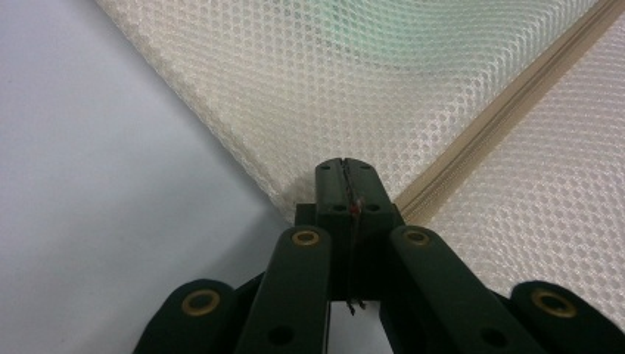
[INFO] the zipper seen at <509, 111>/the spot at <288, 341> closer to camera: The spot at <288, 341>.
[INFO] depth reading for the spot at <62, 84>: 12 cm.
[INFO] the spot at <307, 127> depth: 12 cm.
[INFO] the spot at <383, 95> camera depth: 13 cm.
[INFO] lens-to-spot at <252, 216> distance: 11 cm.
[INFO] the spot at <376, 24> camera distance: 14 cm.
